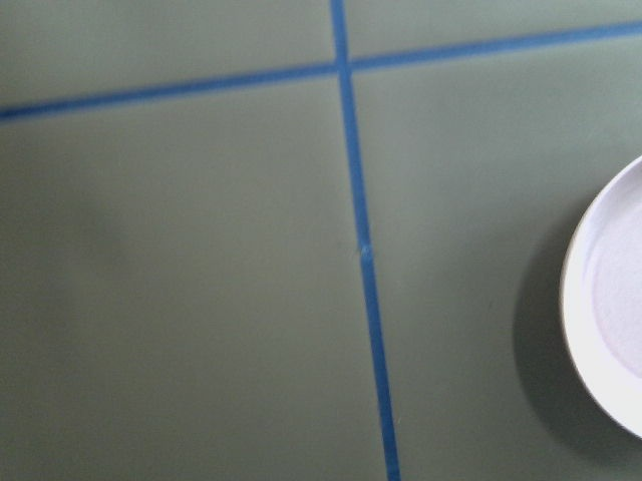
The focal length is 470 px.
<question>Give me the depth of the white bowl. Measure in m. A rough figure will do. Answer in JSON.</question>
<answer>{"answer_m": 0.35}</answer>
